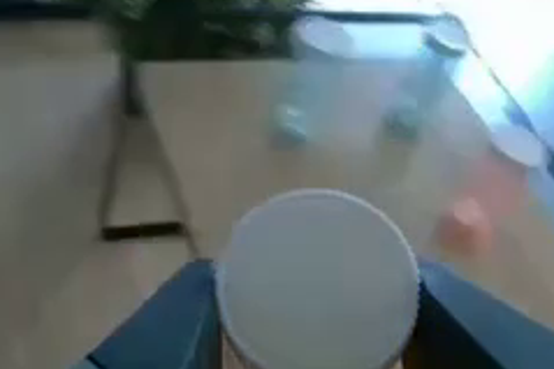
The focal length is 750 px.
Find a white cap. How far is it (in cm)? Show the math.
Pixel: (318, 288)
Endpoints: (232, 345), (407, 240)
Apparent size = √((407 − 232)² + (345 − 240)²) = 204 px
Actual size ≈ 2.6 cm
Distance = focal length × actual size ÷ apparent size = 750 × 2.6 ÷ 204 = 9.6 cm
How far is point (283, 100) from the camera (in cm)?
41.3
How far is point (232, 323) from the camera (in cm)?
9.1
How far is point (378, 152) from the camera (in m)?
0.402
